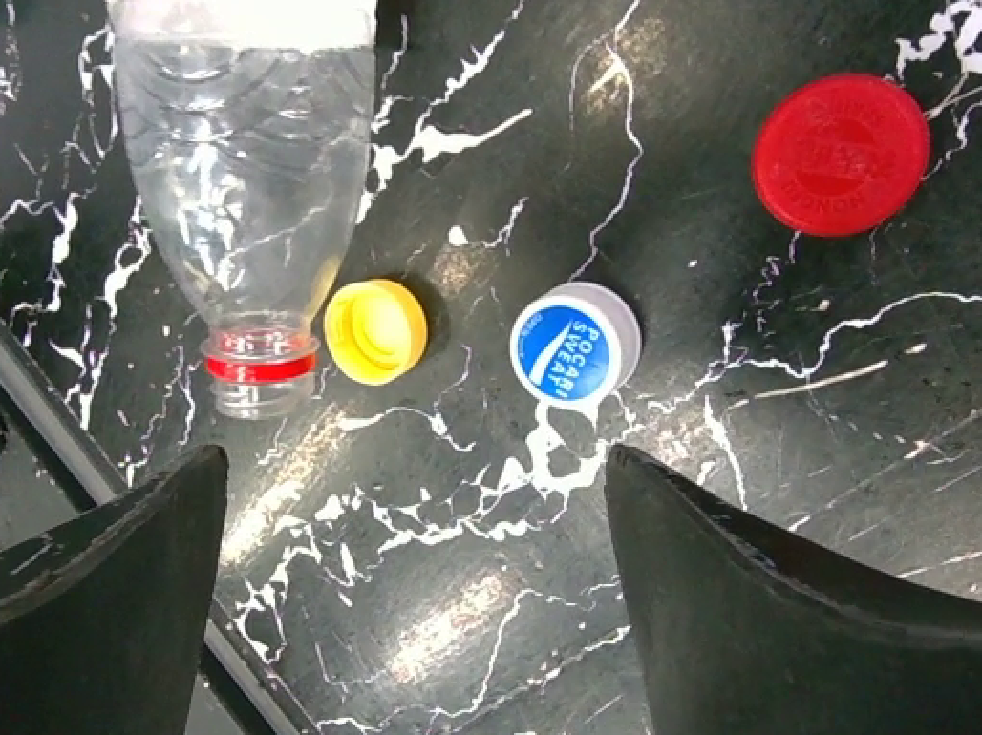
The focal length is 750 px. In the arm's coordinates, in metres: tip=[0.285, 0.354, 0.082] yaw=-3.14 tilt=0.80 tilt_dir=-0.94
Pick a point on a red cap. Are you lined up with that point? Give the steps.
Red cap: at (845, 147)
Going straight down, the gripper lands at: (531, 401)
Error right in the picture ≈ 0.065 m
Error up in the picture ≈ 0.062 m
Picture right, in the arm's axes = (cos(yaw), sin(yaw)) = (cos(-3.14), sin(-3.14)) = (-1.000, -0.002)
Picture up, in the arm's axes = (-sin(yaw), cos(yaw)) = (0.002, -1.000)
Move = error right × picture right + error up × picture up = 0.065 × (-1.000, -0.002) + 0.062 × (0.002, -1.000) = (-0.065, -0.062) m
Target = tip + move = (0.285, 0.354) + (-0.065, -0.062) = (0.220, 0.292) m
Distance to move = √((-0.065)² + (-0.062)²) = 0.090 m
Lined up (within 0.02 m)? 0.090 ≥ 0.02, so no
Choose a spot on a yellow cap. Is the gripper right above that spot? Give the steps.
Yellow cap: at (373, 319)
Going straight down, the gripper lands at: (531, 401)
Error right in the picture ≈ -0.055 m
Error up in the picture ≈ 0.015 m
Picture right, in the arm's axes = (cos(yaw), sin(yaw)) = (cos(-3.14), sin(-3.14)) = (-1.000, -0.002)
Picture up, in the arm's axes = (-sin(yaw), cos(yaw)) = (0.002, -1.000)
Move = error right × picture right + error up × picture up = -0.055 × (-1.000, -0.002) + 0.015 × (0.002, -1.000) = (0.055, -0.015) m
Target = tip + move = (0.285, 0.354) + (0.055, -0.015) = (0.340, 0.339) m
Distance to move = √(0.055² + (-0.015)²) = 0.057 m
Lined up (within 0.02 m)? 0.057 ≥ 0.02, so no
